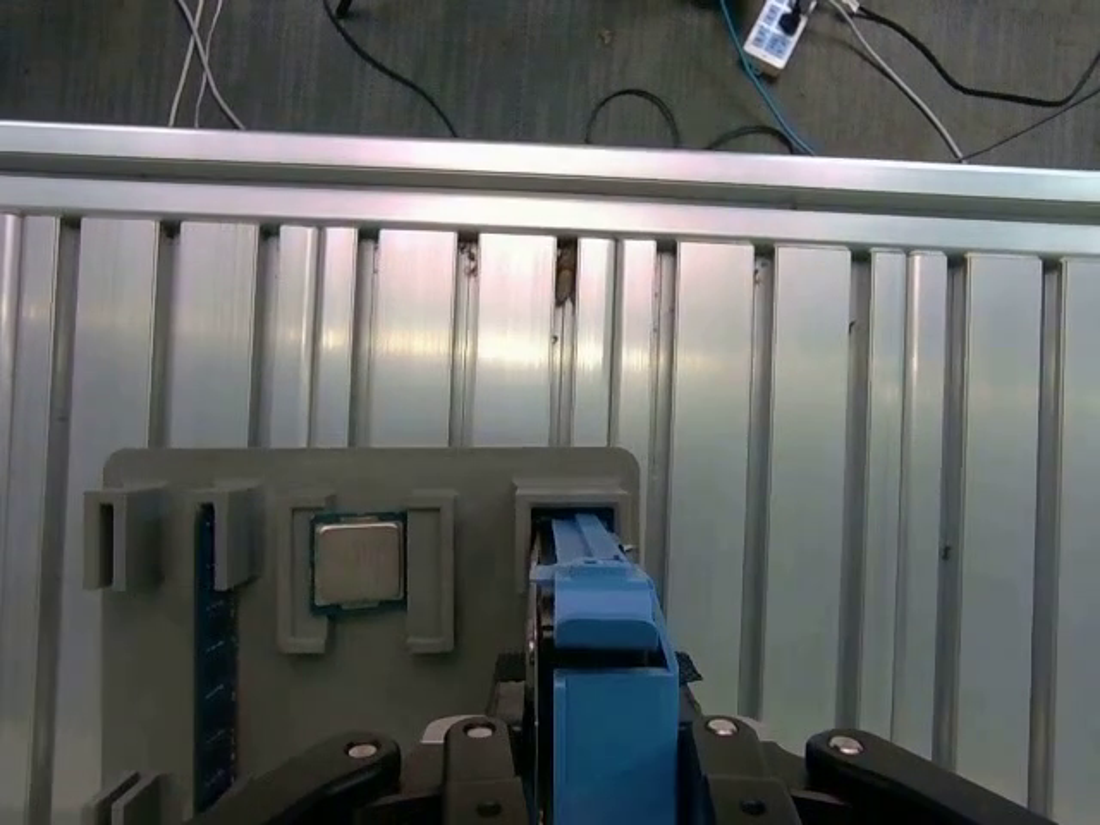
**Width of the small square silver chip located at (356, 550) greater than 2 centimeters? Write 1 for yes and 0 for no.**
1

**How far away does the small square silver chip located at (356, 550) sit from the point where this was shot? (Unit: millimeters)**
Roughly 253 millimeters from the viewpoint.

